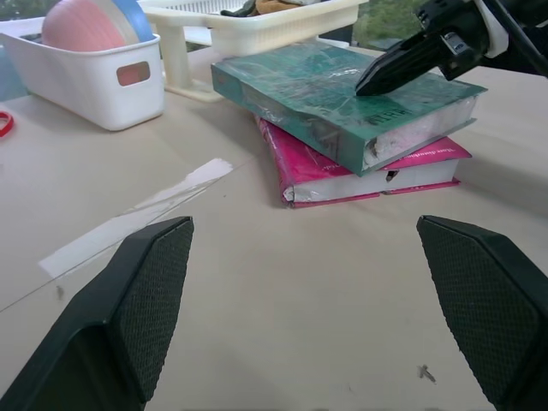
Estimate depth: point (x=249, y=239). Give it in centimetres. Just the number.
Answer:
23.2
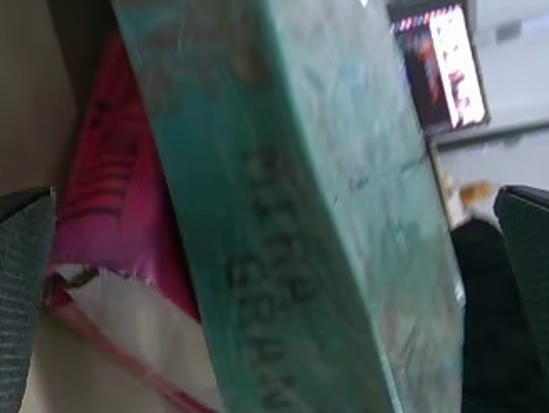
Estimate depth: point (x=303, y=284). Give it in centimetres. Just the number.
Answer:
10.5
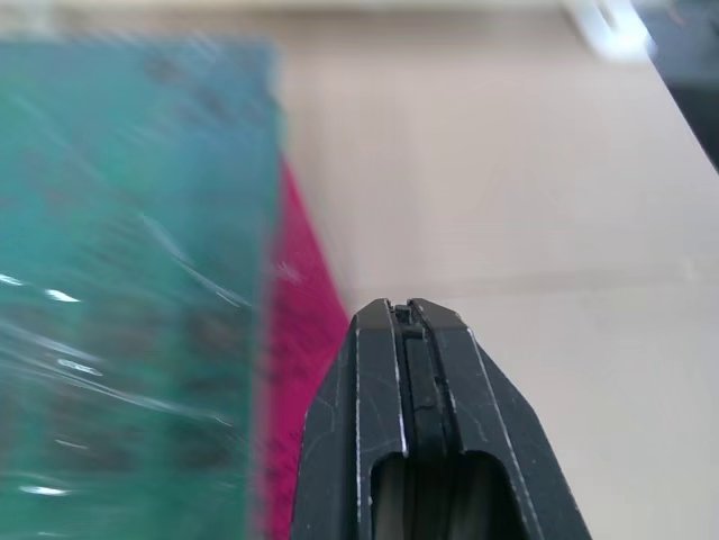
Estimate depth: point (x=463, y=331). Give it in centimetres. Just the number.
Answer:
7.5
